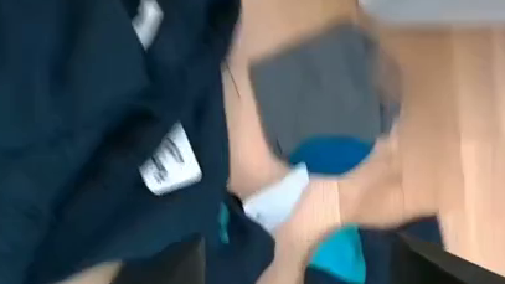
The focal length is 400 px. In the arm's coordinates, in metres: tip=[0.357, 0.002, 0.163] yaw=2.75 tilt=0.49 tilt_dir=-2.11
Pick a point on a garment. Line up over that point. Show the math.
Garment: at (325, 83)
Spot straight below the gripper: (259, 245)
Gap right in the picture: about 0.047 m
Gap up in the picture: about 0.116 m
Picture right, in the arm's axes = (cos(yaw), sin(yaw)) = (cos(2.75), sin(2.75)) = (-0.924, 0.382)
Picture up, in the arm's axes = (-sin(yaw), cos(yaw)) = (-0.382, -0.924)
Move = gap right * picture right + gap up * picture up = 0.047 * (-0.924, 0.382) + 0.116 * (-0.382, -0.924) = (-0.088, -0.089) m
Target = tip + move = (0.357, 0.002) + (-0.088, -0.089) = (0.269, -0.087) m
Length of the move = sqrt((-0.088)^2 + (-0.089)^2) = 0.125 m
Lined up already (within 0.02 m)? 0.125 >= 0.02, so no
